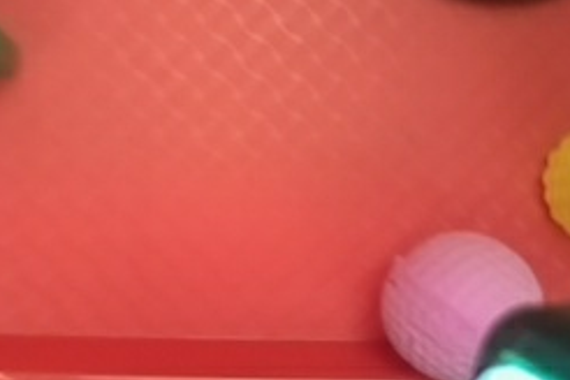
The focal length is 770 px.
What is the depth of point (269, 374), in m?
0.21
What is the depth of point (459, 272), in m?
0.19
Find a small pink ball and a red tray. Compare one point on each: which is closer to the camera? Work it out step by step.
Small pink ball: pixel (455, 283), depth ≈ 18.9 cm
Red tray: pixel (161, 218), depth ≈ 22.5 cm
Compare the depths: 18.9 < 22.5
Answer: small pink ball
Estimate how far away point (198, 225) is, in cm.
22.5
